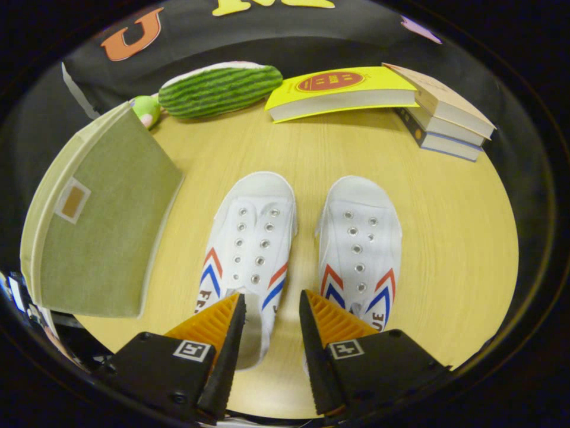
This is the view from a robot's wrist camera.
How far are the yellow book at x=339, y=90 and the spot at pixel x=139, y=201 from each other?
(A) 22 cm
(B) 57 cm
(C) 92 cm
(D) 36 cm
(D) 36 cm
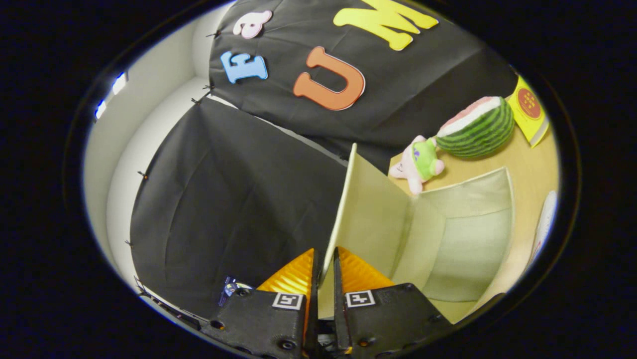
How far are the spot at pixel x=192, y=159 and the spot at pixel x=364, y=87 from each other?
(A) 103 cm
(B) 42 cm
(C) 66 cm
(A) 103 cm
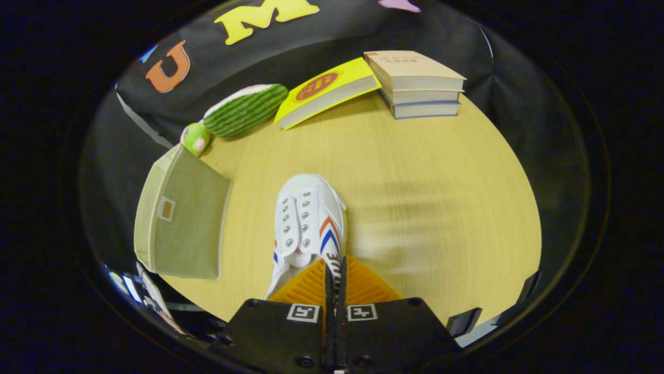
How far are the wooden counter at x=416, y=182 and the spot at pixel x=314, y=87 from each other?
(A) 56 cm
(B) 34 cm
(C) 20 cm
(B) 34 cm
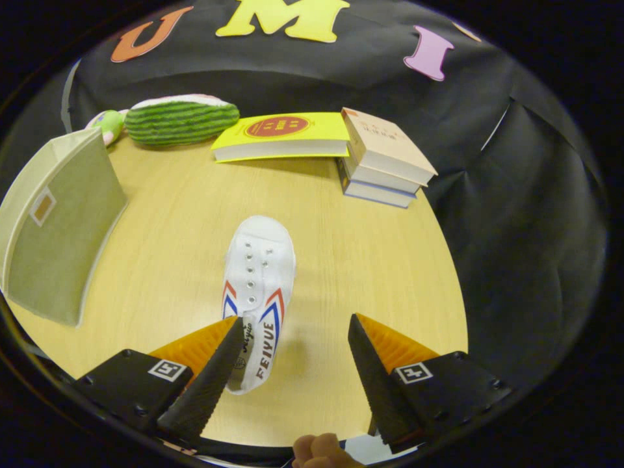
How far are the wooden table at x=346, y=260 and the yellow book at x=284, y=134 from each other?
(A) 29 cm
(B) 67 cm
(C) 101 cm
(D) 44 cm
(A) 29 cm
